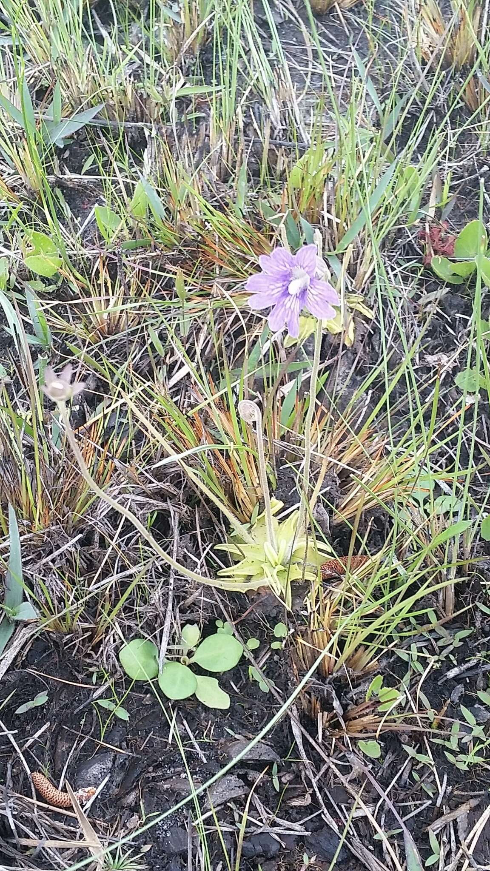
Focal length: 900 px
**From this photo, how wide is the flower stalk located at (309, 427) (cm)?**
about 0.2 centimeters

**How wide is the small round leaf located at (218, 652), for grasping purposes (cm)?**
about 1.8 centimeters

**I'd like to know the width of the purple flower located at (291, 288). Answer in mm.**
about 41 millimeters

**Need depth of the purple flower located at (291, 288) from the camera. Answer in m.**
about 0.390 meters

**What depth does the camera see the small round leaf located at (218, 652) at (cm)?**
about 43.2 centimeters

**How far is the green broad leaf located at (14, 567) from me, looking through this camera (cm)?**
about 42.5 centimeters

